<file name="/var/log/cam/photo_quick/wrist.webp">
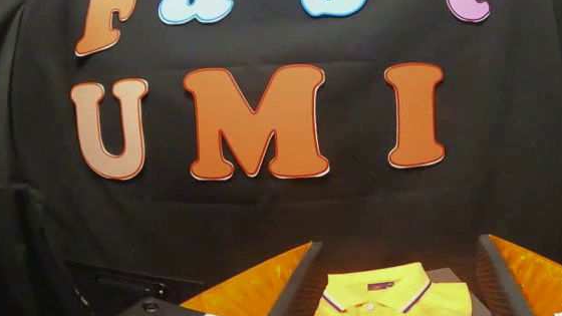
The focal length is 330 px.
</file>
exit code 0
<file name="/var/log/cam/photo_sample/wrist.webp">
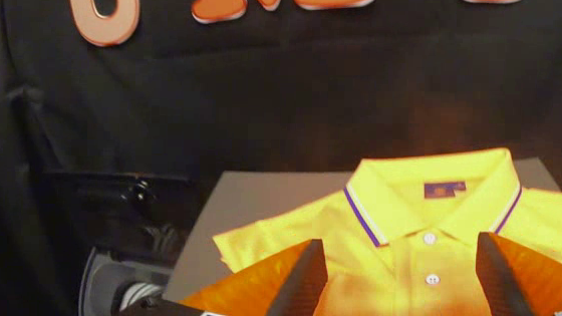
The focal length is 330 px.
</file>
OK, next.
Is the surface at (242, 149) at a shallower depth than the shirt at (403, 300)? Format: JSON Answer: {"result": false}
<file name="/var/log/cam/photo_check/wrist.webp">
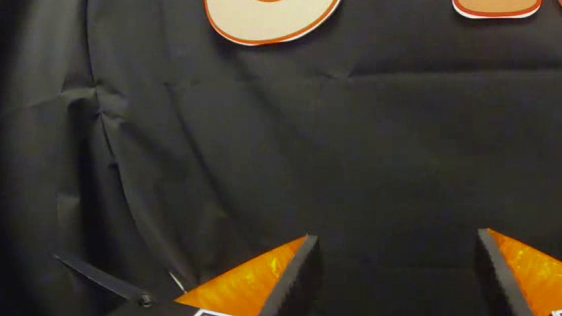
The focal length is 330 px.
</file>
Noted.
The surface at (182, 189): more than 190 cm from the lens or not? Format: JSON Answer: {"result": false}
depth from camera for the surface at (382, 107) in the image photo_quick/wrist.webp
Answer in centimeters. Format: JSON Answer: {"result_cm": 81.8}
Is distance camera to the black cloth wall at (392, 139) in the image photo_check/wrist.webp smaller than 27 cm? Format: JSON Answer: {"result": false}
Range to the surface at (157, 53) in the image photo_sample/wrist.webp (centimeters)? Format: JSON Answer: {"result_cm": 71.7}
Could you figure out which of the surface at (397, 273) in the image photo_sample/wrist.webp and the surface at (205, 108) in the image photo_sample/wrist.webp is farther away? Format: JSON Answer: {"result": "surface at (205, 108) in the image photo_sample/wrist.webp"}
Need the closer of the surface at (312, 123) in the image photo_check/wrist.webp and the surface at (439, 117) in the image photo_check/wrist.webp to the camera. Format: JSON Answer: {"result": "surface at (439, 117) in the image photo_check/wrist.webp"}
